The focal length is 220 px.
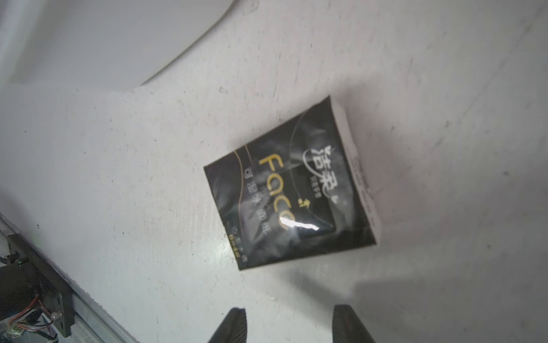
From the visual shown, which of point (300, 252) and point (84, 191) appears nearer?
point (300, 252)

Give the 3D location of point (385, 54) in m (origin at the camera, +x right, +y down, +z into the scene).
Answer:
(0.038, -0.037, 0.080)

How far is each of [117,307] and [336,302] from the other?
21.9 cm

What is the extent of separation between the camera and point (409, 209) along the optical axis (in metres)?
0.08

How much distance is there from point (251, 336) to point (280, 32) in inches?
5.83

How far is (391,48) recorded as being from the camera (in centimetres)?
7.9

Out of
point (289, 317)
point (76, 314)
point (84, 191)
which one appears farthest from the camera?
point (76, 314)

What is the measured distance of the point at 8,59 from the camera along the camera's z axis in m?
0.07

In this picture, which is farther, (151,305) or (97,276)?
(97,276)

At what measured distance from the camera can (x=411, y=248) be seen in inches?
3.27

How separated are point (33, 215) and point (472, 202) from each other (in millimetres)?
423

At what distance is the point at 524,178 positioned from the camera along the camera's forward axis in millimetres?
68

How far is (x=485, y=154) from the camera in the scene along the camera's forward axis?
2.82 inches

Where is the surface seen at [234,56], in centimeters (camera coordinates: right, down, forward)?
(-1.9, -5.0, 10.7)

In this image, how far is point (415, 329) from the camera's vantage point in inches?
3.38

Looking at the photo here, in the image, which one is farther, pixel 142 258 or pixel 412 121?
pixel 142 258

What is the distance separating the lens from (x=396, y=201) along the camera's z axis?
0.08 metres

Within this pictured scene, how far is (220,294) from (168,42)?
0.13 metres

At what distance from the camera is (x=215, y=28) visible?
0.360ft

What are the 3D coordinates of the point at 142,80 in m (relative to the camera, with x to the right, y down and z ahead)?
(-0.072, -0.046, 0.122)

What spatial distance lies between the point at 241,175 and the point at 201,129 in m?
0.05

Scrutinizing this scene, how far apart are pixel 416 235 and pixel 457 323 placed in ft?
0.11

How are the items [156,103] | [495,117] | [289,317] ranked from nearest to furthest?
[495,117]
[289,317]
[156,103]
